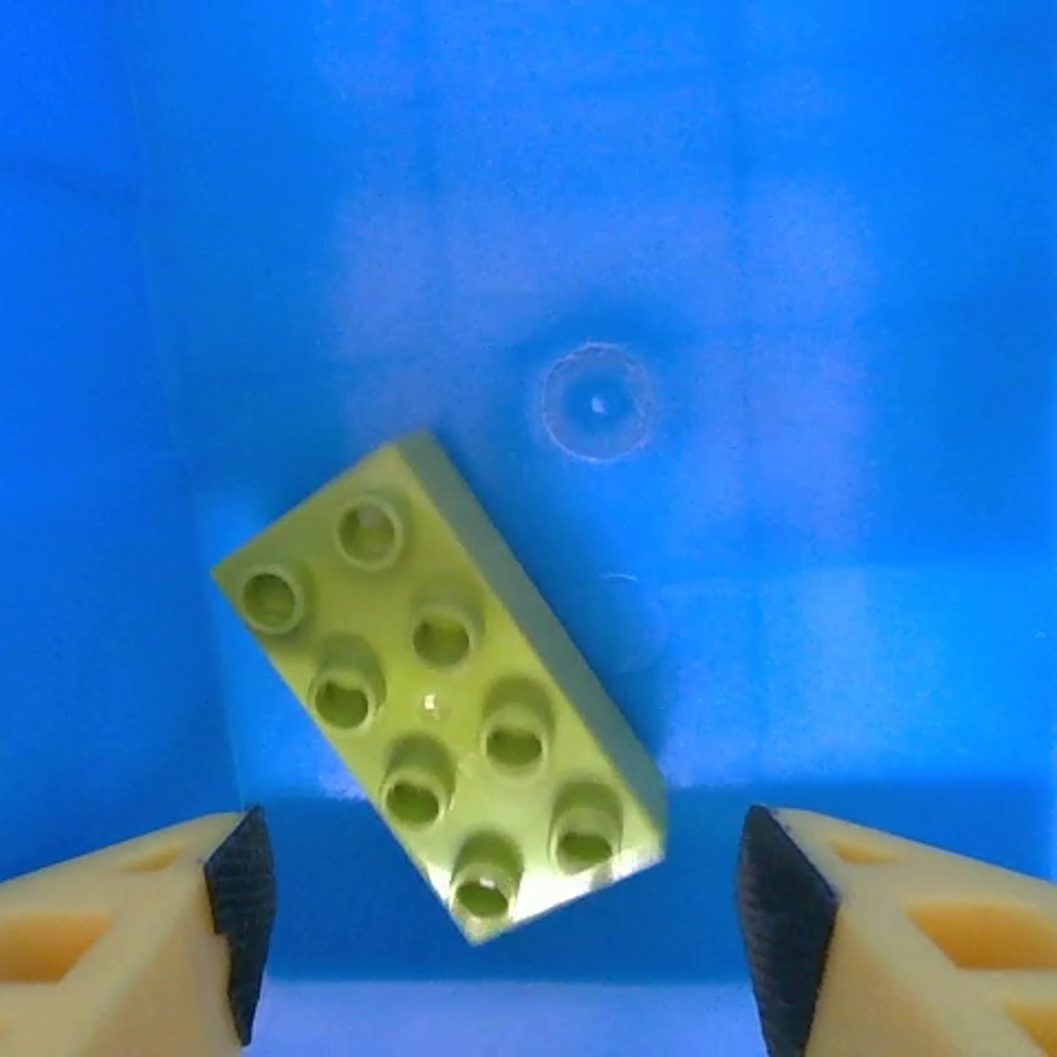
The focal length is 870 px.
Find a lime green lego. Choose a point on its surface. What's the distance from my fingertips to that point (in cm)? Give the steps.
Where the fingertips would meet: at (503, 857), depth ≈ 9.3 cm
Lime green lego: at (384, 595), depth ≈ 10.8 cm
Forward = object depth - fingertip depth = 10.8 - 9.3 = 1.5 cm
Right of the fingertips ≈ -1.5 cm
Down from the fingertips ≈ -2.7 cm
Straight-line distance = √(forward² + right² + down²) = √(1.5² + (-1.5)² + (-2.7)²) = 3.4 cm
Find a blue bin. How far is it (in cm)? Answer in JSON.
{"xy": [791, 309], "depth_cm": 11.8}
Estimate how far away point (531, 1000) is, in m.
0.145
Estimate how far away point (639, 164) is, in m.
0.116
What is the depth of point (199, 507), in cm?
13.3
